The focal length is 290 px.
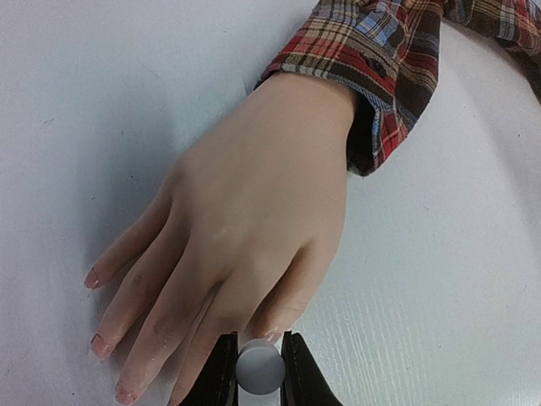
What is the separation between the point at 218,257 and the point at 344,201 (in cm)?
6.7

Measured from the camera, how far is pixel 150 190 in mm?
144

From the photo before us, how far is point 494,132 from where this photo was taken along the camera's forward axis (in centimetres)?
21.4

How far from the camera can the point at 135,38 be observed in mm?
174

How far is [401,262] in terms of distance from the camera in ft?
0.511

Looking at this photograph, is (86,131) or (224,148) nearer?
(224,148)

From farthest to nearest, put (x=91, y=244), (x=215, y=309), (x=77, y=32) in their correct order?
(x=77, y=32), (x=91, y=244), (x=215, y=309)

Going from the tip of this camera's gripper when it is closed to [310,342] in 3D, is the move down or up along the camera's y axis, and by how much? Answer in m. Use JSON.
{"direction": "down", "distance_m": 0.023}

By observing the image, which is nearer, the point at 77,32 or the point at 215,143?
the point at 215,143

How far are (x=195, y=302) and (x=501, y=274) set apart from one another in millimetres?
225

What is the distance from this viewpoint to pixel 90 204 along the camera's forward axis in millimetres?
136

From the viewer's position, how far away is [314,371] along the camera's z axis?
0.065m

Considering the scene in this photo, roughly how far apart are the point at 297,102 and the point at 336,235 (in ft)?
0.214

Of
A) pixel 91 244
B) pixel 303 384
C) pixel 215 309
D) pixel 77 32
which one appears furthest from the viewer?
pixel 77 32

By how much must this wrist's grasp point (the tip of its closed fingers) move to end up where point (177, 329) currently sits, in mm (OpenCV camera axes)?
(-35, 2, 12)

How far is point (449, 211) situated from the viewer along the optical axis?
173 mm

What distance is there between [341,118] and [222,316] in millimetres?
106

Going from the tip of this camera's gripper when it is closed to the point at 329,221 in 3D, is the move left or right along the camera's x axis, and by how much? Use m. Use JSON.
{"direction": "right", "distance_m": 0.030}

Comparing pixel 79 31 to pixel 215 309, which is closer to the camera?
pixel 215 309

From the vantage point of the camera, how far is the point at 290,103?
12.9cm

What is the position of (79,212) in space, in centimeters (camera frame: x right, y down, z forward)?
(-9.9, 0.8, 13.3)

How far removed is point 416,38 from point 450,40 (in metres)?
0.086

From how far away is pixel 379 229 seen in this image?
6.27 inches

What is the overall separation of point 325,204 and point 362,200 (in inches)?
1.86

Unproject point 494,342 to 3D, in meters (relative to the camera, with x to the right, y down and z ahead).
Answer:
(0.176, 0.110, 0.149)

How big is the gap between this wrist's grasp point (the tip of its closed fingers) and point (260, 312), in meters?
0.030

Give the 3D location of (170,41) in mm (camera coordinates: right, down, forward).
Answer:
(-66, -111, 177)
